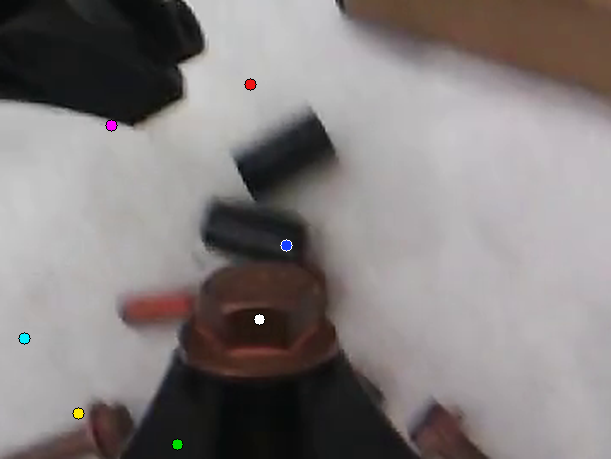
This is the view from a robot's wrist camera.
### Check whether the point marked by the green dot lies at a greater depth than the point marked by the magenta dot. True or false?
false

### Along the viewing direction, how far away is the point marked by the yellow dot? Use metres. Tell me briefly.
About 0.277 m from the camera.

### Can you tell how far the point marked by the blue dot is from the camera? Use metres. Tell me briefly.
Roughly 0.270 m from the viewpoint.

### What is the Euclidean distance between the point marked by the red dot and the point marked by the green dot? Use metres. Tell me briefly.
Close to 0.217 m.

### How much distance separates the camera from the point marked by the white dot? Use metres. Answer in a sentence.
The depth is 0.100 m.

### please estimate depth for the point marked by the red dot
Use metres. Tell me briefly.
About 0.294 m.

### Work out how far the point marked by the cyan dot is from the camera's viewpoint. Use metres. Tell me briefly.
0.285 m or so.

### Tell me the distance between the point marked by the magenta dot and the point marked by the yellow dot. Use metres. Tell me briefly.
Approximately 0.099 m.

